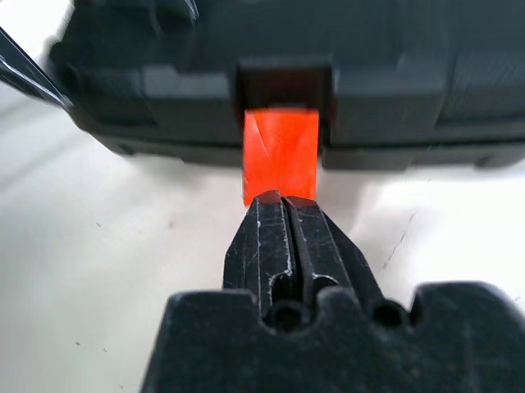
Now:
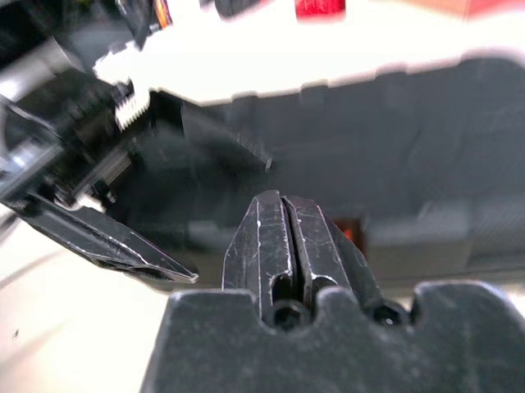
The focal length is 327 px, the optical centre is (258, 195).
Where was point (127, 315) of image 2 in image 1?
[94, 154]
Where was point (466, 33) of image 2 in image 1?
out of view
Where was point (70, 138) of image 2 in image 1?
out of view
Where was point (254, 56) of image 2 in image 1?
out of view
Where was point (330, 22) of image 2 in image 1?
out of view
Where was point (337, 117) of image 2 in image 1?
out of view
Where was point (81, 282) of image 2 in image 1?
[43, 126]
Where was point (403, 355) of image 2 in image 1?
on the gripper
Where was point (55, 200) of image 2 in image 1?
out of view
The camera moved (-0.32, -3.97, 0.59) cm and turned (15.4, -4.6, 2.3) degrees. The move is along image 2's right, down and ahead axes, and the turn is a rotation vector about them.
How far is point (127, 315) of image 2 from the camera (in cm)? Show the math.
Match in image 1: (94, 154)
Lens distortion: small
With the camera's turn undone = (94, 154) rotated by (-15.4, 4.6, -2.3) degrees = (125, 248)
Shift in y = 248 − 315 = -67 px
Pixels from centre = 248 − 195 = 53 px
Depth = (focal length × move down − pixels from centre × move ahead) / shift = (327 × (-3.97) − 53 × 0.59) / (-67) = (-1298.19 − 31.27) / (-67) = -1329.46 / (-67) = 19.8 cm
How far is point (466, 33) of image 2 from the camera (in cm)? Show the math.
Match in image 1: out of view, so can't triangulate
Depth ≈ 30.2 cm
